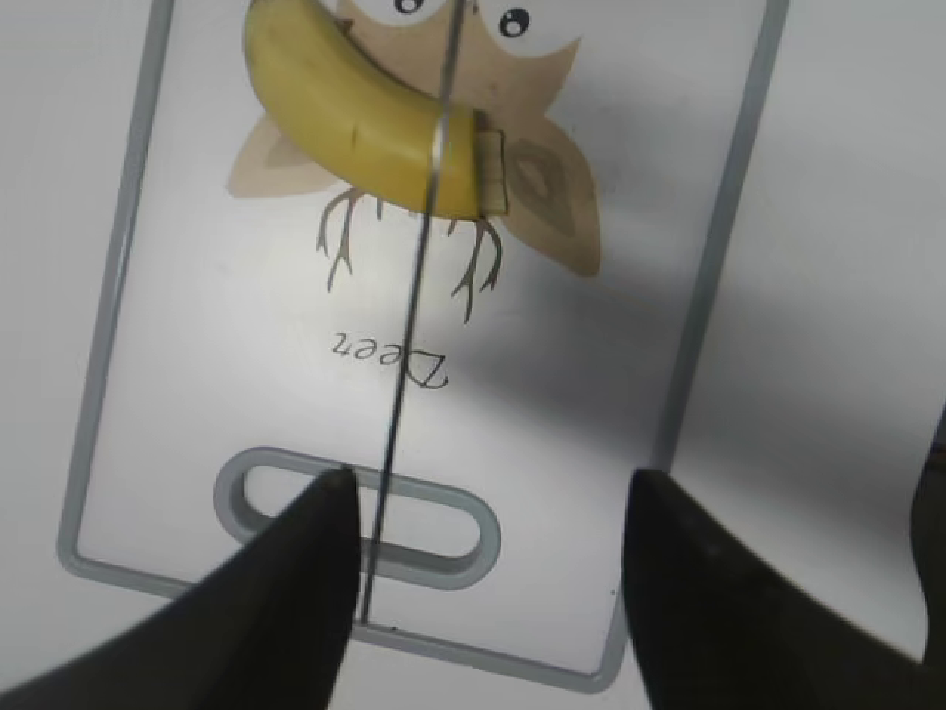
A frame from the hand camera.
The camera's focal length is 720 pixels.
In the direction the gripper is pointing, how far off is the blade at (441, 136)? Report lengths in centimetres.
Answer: approx. 13.5 centimetres
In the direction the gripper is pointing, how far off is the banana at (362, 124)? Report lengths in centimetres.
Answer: approx. 13.6 centimetres
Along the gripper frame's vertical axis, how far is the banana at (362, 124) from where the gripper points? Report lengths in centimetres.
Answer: up by 5.4 centimetres
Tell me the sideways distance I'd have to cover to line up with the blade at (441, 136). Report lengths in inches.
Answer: left by 0.6 inches
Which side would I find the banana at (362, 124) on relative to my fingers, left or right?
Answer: left
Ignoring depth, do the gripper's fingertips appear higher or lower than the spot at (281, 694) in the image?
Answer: higher
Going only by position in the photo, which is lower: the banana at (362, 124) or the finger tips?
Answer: the finger tips
